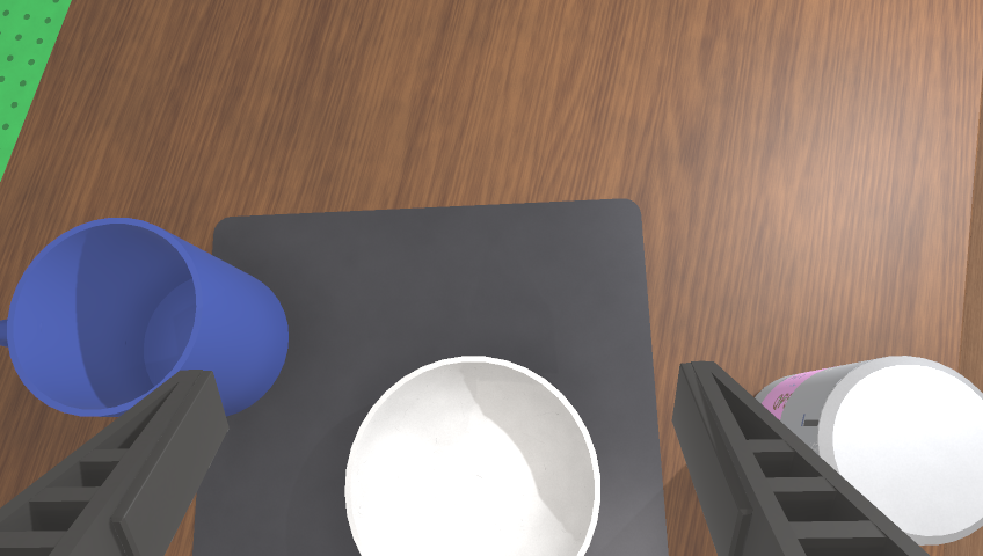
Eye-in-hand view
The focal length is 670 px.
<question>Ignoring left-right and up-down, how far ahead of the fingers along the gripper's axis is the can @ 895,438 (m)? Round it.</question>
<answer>About 0.11 m.</answer>
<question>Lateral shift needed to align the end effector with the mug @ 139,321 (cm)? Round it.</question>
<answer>Left: 20 cm.</answer>
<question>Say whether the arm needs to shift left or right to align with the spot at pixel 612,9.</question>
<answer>Right.</answer>
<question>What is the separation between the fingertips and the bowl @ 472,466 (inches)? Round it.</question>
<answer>About 11 in.</answer>
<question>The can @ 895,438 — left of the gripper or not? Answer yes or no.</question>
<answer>No.</answer>
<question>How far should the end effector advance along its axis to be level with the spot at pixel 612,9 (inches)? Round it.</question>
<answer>About 15 in.</answer>
